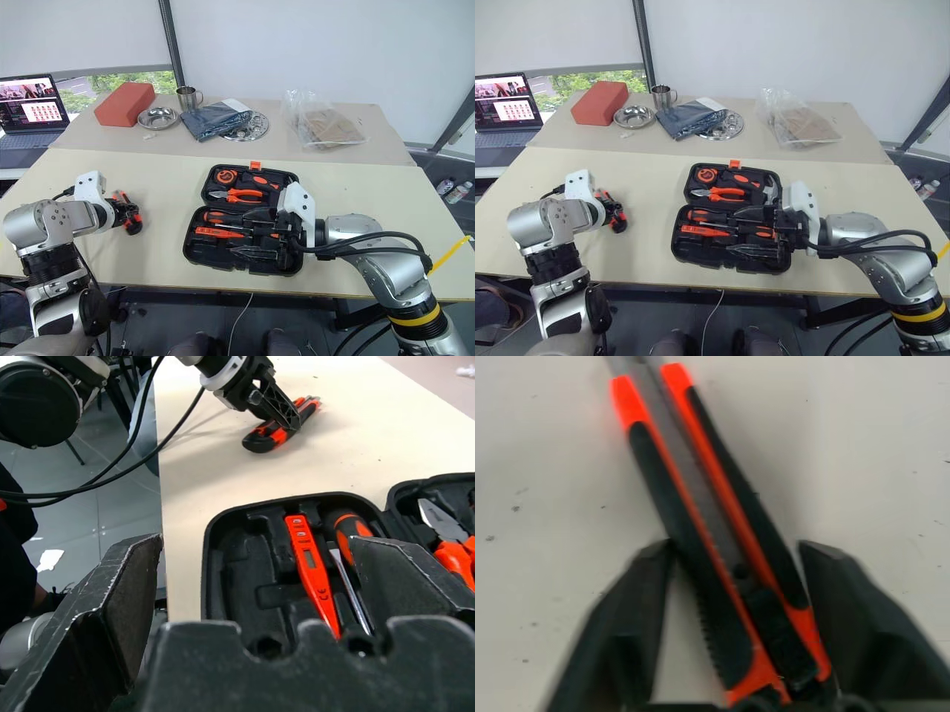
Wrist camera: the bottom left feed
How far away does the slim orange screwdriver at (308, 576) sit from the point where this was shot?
Approximately 212 mm.
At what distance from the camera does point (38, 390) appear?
Approximately 227 mm.
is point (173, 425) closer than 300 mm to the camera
No.
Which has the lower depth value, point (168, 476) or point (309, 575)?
Point (309, 575).
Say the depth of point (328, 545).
Approximately 231 mm.
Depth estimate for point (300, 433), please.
Approximately 368 mm.
